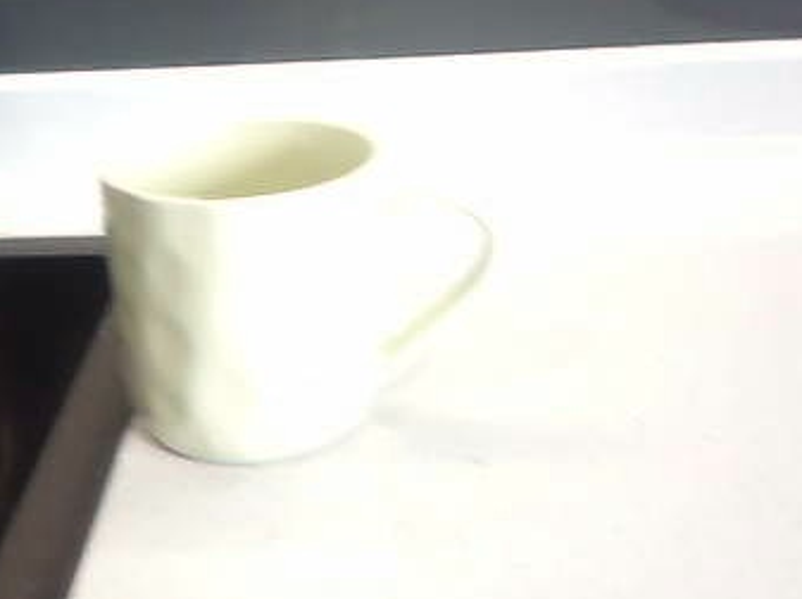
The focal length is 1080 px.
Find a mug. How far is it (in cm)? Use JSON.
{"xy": [262, 272], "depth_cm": 30.5}
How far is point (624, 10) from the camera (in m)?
0.595
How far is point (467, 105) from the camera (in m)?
0.594
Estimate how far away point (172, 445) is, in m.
0.344
